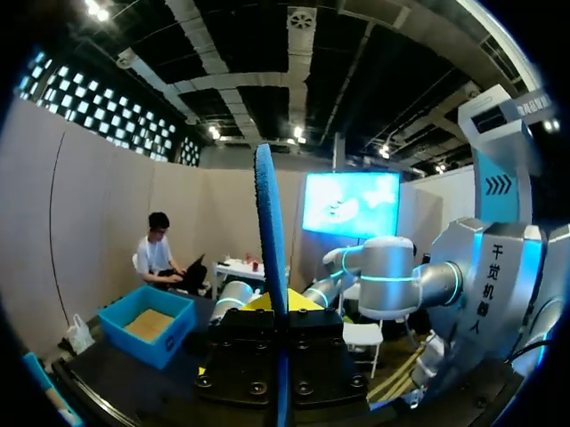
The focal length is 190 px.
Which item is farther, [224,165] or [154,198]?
[224,165]

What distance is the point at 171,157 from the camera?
17.132 ft

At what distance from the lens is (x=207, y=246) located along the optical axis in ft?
8.530

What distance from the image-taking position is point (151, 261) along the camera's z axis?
61.60 inches

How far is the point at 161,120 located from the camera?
14.175ft

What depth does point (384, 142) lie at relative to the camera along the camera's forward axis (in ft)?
18.530

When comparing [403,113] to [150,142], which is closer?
[403,113]

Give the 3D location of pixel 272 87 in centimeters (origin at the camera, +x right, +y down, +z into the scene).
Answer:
(-26.6, -327.5, 391.2)

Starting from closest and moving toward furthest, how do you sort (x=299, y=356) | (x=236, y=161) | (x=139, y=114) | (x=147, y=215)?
(x=299, y=356), (x=147, y=215), (x=139, y=114), (x=236, y=161)

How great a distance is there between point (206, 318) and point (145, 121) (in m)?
5.488

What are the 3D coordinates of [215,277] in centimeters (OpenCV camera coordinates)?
(-74.8, 64.9, 189.3)

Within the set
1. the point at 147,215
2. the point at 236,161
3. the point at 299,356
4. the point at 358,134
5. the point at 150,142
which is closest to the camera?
the point at 299,356

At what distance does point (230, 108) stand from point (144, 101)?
2662 millimetres

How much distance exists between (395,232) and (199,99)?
18.536 ft

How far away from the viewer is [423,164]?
5.708m

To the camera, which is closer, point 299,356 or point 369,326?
point 299,356

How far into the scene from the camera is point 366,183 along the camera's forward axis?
167.7 centimetres

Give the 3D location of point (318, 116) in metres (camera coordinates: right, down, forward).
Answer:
(1.060, -3.075, 5.089)

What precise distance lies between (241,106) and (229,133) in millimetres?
1922

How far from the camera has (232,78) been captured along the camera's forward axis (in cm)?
347.4

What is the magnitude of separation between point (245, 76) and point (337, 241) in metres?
4.098

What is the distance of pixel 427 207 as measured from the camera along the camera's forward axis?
2096 mm

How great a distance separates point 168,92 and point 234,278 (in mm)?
5108
